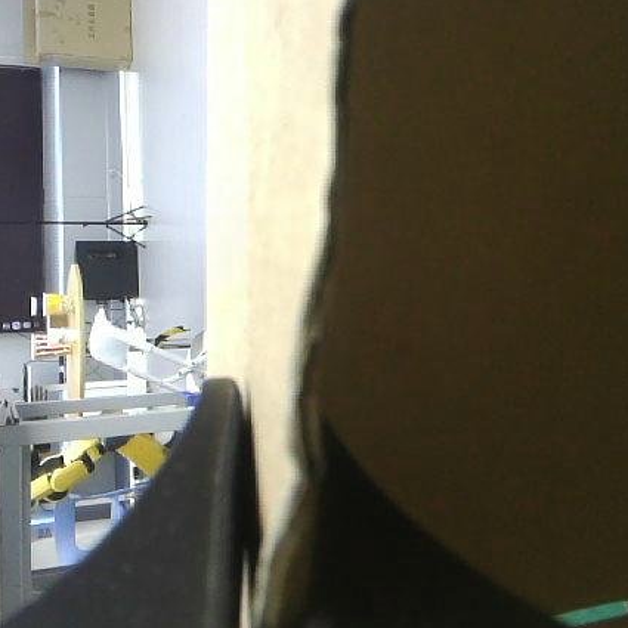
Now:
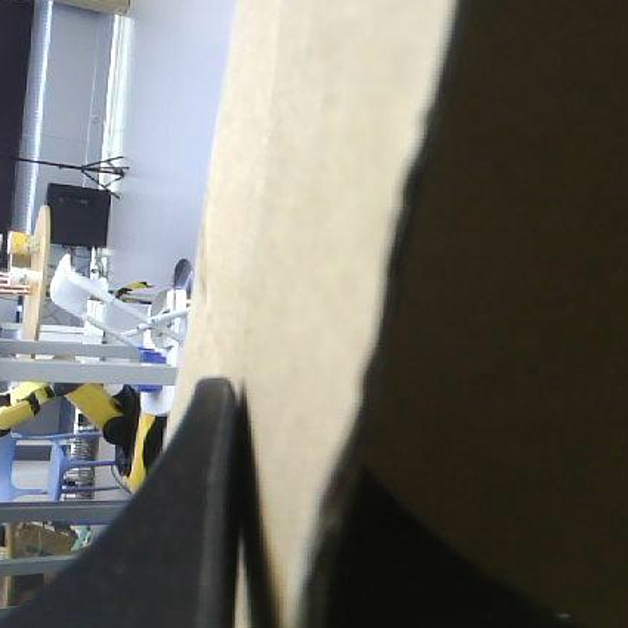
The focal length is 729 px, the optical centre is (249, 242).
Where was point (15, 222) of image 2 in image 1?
[48, 284]
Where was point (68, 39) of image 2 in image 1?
[77, 100]
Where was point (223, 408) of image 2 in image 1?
on the gripper
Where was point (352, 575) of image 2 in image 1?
on the gripper
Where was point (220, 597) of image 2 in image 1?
on the gripper
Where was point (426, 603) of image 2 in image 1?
on the gripper
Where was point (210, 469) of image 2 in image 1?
on the gripper
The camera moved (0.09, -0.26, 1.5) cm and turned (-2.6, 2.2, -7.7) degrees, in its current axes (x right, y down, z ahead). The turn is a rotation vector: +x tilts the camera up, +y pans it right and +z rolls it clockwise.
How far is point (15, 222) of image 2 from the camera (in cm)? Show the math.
In image 1: (48, 284)
Lens distortion: small
Without the rotation = (48, 284) rotated by (2.6, -2.2, 7.7) degrees = (16, 222)
Shift in x = 16 - 15 = 1 px, too small to triangulate
Depth by eye: about 422.1 cm
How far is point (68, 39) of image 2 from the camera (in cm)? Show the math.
In image 1: (77, 100)
Lens distortion: small
Without the rotation = (77, 100) rotated by (2.6, -2.2, 7.7) degrees = (69, 40)
Shift in x = 69 - 68 = 1 px, too small to triangulate
Depth by eye: about 429.8 cm
